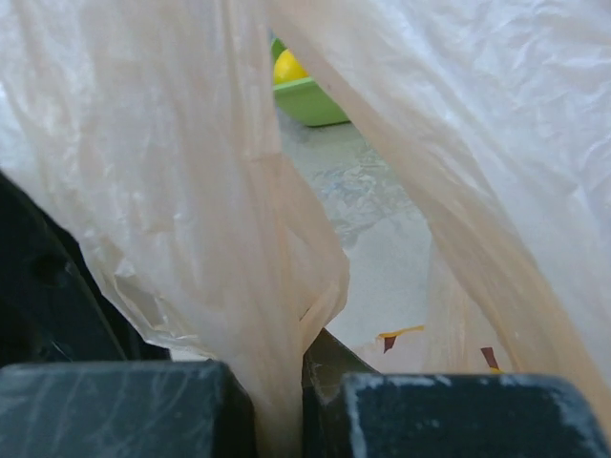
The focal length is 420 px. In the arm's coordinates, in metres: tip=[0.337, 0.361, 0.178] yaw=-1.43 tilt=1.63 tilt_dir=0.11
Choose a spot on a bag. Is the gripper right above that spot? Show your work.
Bag: at (118, 88)
Going straight down, the gripper lands at: (416, 450)
Error right in the image ~ 0.017 m (measured in the arm's xy plane; from this camera angle, the point appears left of the landing spot)
Error up in the image ~ -0.021 m (measured in the arm's xy plane; from this camera angle, the point appears above the landing spot)
Image right, in the arm's axes = (cos(yaw), sin(yaw)) = (cos(-1.43), sin(-1.43)) = (0.140, -0.990)
Image up, in the arm's axes = (-sin(yaw), cos(yaw)) = (0.990, 0.140)
Move = error right * image right + error up * image up = 0.017 * (0.140, -0.990) + (-0.021) * (0.990, 0.140) = (-0.018, -0.020) m
Goal = tip + move = (0.337, 0.361) + (-0.018, -0.020) = (0.319, 0.341) m
Length of the move = sqrt((-0.018)**2 + (-0.020)**2) = 0.027 m
Lined up (within 0.02 m)? 0.027 >= 0.02, so no
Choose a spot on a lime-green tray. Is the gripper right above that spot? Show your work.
Lime-green tray: at (305, 102)
Going straight down, the gripper lands at: (416, 450)
Error right in the image ~ -0.031 m
Error up in the image ~ 0.355 m
Image right, in the arm's axes = (cos(yaw), sin(yaw)) = (cos(-1.43), sin(-1.43)) = (0.140, -0.990)
Image up, in the arm's axes = (-sin(yaw), cos(yaw)) = (0.990, 0.140)
Move = error right * image right + error up * image up = -0.031 * (0.140, -0.990) + 0.355 * (0.990, 0.140) = (0.347, 0.080) m
Goal = tip + move = (0.337, 0.361) + (0.347, 0.080) = (0.684, 0.441) m
Length of the move = sqrt(0.347**2 + 0.080**2) = 0.356 m
Lined up (within 0.02 m)? 0.356 >= 0.02, so no
